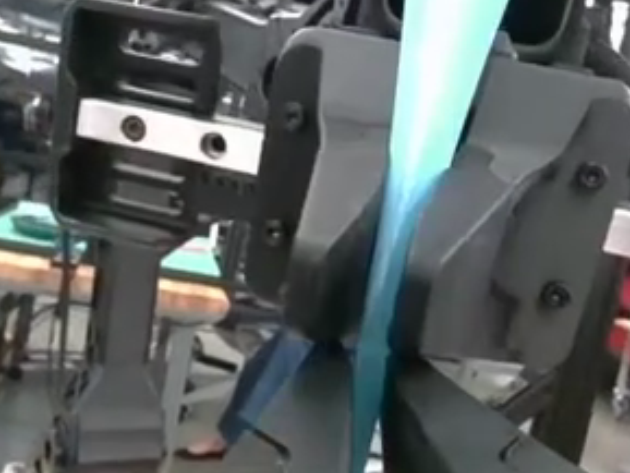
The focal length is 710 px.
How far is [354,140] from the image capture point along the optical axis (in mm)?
132

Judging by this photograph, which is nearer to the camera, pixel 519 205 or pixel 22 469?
pixel 519 205

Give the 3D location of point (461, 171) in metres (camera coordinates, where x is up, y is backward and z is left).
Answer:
(0.011, -0.125, -0.026)

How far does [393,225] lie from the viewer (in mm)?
99

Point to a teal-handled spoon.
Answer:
[434, 162]

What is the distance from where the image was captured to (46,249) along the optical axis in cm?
186.6

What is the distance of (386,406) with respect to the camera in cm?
8.9

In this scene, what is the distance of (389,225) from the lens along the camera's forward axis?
9.9 cm

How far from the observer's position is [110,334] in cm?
50.4

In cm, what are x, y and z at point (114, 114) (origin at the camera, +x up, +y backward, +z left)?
(3.0, -17.3, 5.0)

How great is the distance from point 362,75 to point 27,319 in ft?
9.305

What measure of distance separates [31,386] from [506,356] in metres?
2.614

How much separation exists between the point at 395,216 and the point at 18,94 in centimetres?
456.2

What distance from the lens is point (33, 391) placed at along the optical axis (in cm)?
244.8

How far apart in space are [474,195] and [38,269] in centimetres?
171.0

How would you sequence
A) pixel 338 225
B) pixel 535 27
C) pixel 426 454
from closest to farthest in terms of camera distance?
pixel 426 454
pixel 338 225
pixel 535 27

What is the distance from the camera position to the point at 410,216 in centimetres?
10.1

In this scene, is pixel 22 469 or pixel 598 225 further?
pixel 22 469
